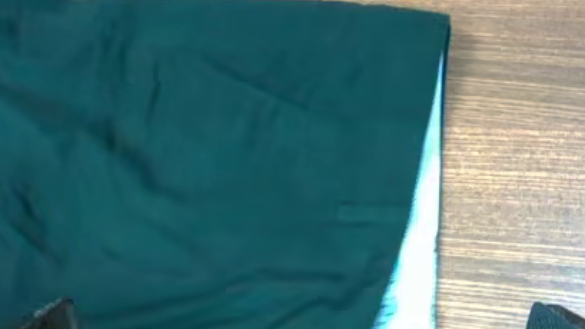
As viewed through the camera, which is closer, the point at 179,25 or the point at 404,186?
the point at 404,186

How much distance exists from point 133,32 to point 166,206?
13.6cm

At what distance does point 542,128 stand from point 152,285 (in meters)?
0.265

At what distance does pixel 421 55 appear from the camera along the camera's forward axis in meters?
0.304

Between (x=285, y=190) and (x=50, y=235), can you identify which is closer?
(x=285, y=190)

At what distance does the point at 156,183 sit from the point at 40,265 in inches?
3.81

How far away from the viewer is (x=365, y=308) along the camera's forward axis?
0.276m

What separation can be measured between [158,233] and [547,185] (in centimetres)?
24.6

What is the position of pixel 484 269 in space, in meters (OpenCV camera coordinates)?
(0.113, 0.062, 0.269)

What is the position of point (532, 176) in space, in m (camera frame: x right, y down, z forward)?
(0.147, 0.007, 0.277)

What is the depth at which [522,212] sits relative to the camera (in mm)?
273

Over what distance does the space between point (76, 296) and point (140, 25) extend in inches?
7.73

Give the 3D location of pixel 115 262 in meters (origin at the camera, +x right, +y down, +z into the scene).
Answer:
(-0.115, 0.064, 0.309)

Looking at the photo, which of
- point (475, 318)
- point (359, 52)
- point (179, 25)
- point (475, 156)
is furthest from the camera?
point (179, 25)

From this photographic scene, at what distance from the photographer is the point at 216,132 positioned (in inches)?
12.47

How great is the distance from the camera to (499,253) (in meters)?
0.270

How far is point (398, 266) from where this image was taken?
278 mm

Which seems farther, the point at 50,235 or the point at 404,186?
the point at 50,235

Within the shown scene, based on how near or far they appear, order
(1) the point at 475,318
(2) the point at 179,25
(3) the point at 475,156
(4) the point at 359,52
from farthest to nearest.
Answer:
(2) the point at 179,25
(4) the point at 359,52
(3) the point at 475,156
(1) the point at 475,318

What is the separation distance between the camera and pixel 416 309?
0.271 m

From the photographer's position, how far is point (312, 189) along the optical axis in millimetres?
299

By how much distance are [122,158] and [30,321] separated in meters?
0.257

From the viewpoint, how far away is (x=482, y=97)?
0.293 m
